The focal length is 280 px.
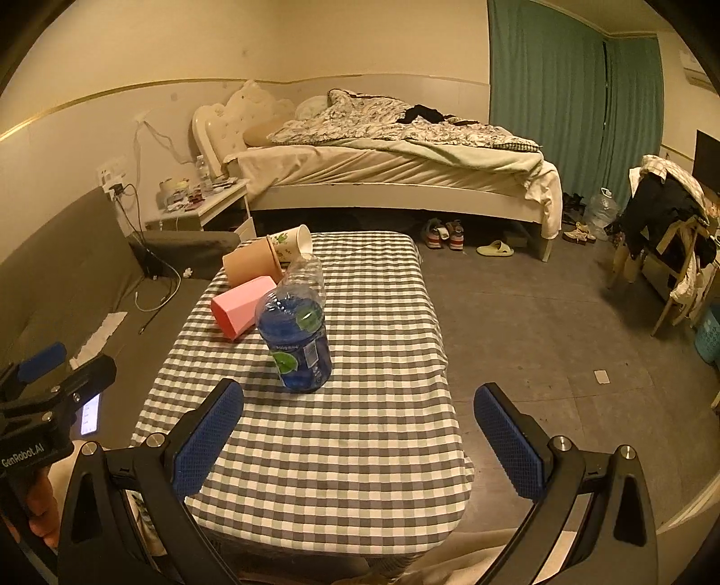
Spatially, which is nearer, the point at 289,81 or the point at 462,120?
the point at 462,120

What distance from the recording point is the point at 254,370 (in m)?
0.335

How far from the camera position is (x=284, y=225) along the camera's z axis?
1.817 metres

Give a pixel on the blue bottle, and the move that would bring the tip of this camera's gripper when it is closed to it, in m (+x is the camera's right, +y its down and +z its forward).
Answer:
(297, 338), offset (-0.061, -0.002, 0.133)

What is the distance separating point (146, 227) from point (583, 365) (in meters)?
2.095

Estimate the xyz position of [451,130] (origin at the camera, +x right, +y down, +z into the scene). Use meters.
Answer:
(0.553, -1.031, 1.368)

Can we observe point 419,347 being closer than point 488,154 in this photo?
Yes

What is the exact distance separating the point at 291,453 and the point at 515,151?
5.214 feet

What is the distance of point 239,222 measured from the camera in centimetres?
143.6

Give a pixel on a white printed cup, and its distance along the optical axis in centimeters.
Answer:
(293, 243), 48.1 centimeters

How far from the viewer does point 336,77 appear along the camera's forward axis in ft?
6.883

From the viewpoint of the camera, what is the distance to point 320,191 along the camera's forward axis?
1.414 meters

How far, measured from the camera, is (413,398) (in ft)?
0.977

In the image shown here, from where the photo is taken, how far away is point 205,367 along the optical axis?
1.097 ft

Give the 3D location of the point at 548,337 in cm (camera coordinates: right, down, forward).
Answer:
(81.7, 15.2, 99.3)

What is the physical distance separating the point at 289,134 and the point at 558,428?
1933mm

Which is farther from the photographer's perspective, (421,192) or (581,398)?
(421,192)

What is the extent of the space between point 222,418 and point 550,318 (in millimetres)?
1369

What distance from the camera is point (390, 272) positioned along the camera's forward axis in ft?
1.610
